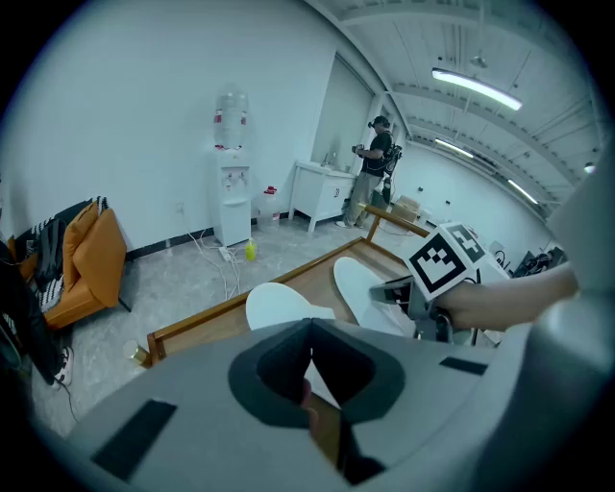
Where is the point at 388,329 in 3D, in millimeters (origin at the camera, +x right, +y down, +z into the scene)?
(156, 156, 231)

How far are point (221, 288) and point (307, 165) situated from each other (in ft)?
5.057

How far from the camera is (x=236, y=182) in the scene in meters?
1.060

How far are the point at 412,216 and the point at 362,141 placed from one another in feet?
6.280

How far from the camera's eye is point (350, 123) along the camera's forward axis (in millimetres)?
2002

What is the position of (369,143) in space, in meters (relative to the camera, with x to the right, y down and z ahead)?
(1.319, -2.172, 2.517)

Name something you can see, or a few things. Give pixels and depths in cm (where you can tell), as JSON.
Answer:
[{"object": "person", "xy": [374, 173], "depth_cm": 174.8}, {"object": "water dispenser", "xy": [231, 183]}]

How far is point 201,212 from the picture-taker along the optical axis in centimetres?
119.9

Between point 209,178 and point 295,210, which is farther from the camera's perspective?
point 295,210

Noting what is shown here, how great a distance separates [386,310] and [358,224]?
7.649 feet

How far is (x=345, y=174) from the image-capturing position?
1702 mm

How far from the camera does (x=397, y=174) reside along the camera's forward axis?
4.315 m

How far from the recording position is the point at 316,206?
5.573 feet

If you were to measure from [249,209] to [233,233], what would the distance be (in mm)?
282

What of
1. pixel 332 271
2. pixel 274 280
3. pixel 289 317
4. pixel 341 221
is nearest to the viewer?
pixel 289 317

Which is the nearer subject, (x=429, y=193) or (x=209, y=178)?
(x=209, y=178)

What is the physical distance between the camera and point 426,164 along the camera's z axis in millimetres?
3651

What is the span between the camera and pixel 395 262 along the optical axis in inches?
18.02
